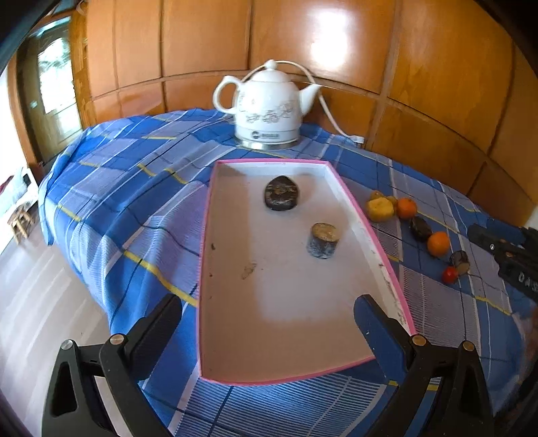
- Cropping away the lower part of the picture bit by bit, which of the white ceramic electric kettle or the rough dark brown fruit near (281, 195) is the last to remain?
= the white ceramic electric kettle
- If the items were numbered upward starting from the bottom of the picture, which of the white ceramic electric kettle or the yellow fruit near (380, 210) gets the smaller number?
= the yellow fruit
- To list the white ceramic electric kettle after the yellow fruit near (380, 210) when naming things across the image from one edge to the other, which edge, right or left, do you begin at?
= right
- Compared with the spot now at the image centre, does the yellow fruit near (380, 210) slip out of the picture later or earlier when the camera turns left?
= earlier
